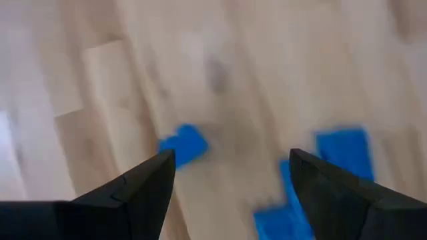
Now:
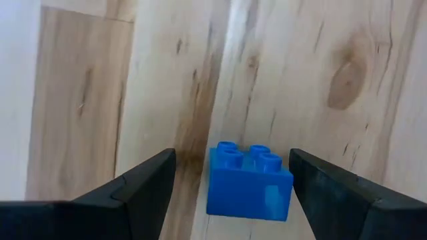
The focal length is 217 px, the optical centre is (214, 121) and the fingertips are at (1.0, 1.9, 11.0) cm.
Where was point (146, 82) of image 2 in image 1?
[118, 131]
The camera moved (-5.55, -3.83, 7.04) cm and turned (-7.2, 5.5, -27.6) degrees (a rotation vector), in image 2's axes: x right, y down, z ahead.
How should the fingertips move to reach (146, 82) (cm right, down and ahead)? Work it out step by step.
In image 1: (118, 131)
Lens distortion: small
Corrected for the turn = (118, 131) rotated by (7.2, -5.5, 27.6) degrees = (104, 51)
Parallax in x = 104 - 146 = -42 px
Pixels from centre = 104 - 214 = -110 px
Depth = (focal length · move right - pixels from centre · move ahead) / parallax = (217 · (-5.55) - (-110) · 7.04) / (-42) = (-1204.35 - (-774.4)) / (-42) = -429.95 / (-42) = 10.2 cm
Right of the camera = (x - centre x) · depth / focal length = (146 - 214) · 10.2 / 217 = -3.2 cm
Down from the camera = (y - centre y) · depth / focal length = (82 - 121) · 10.2 / 217 = -1.8 cm
Offset = (right, down, depth) - fingertips = (-3.2, -1.8, 10.2) - (1.0, 1.9, 11.0) = (-4.2, -3.7, -0.8) cm
If I closed now, would that point be between the fingertips? no
